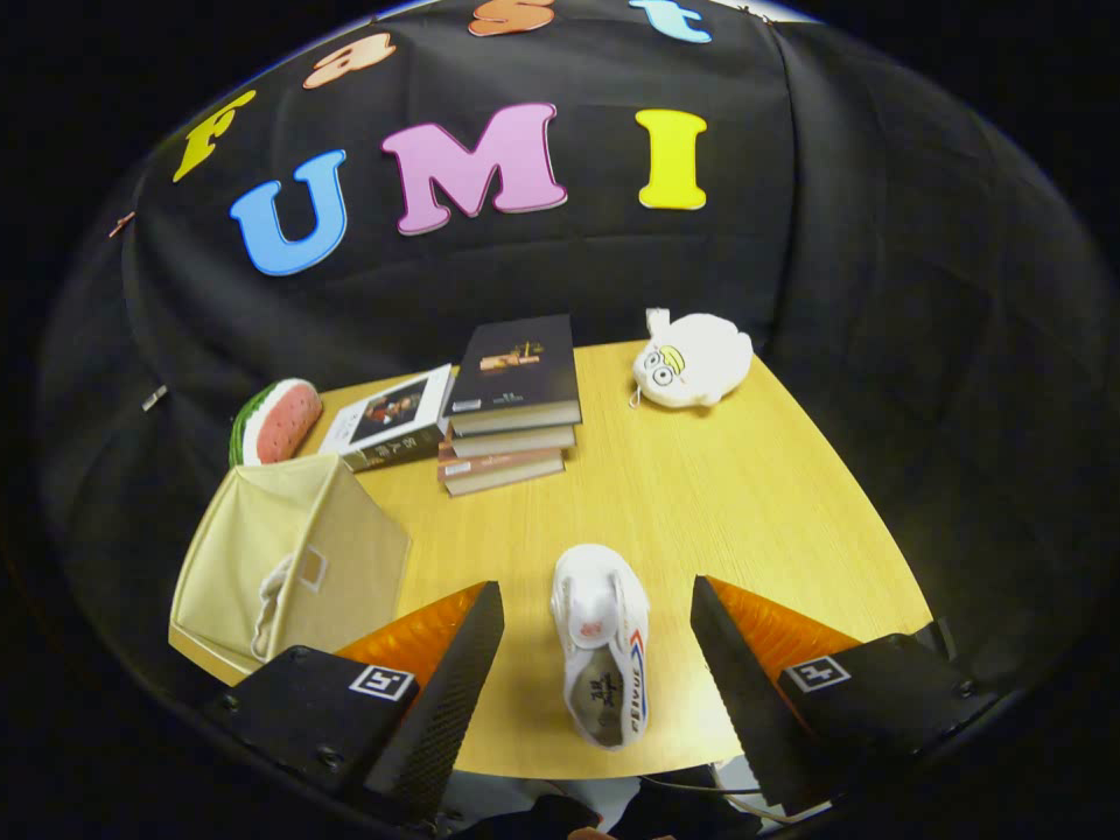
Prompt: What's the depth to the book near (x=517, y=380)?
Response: 47.4 centimeters

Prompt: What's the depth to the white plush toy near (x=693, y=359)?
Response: 52.9 centimeters

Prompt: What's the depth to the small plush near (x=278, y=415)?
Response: 52.5 centimeters

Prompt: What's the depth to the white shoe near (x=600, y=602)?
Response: 27.5 centimeters

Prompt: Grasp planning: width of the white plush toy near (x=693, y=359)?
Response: 16.9 centimeters

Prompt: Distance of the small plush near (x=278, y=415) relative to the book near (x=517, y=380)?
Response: 49.3 centimeters

